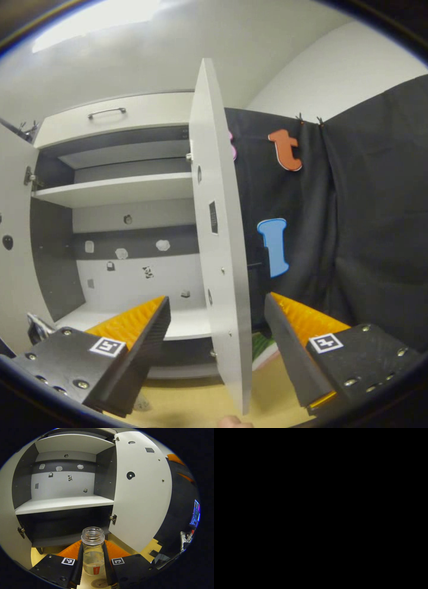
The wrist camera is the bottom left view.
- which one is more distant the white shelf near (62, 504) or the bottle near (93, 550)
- The white shelf
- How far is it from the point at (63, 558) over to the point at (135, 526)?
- Roughly 25.4 centimetres
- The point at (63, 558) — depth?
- Roughly 5.3 centimetres
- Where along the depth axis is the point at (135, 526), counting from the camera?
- Roughly 25.1 centimetres
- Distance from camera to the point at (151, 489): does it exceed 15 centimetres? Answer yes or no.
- Yes
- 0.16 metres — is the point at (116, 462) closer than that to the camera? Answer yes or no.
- No
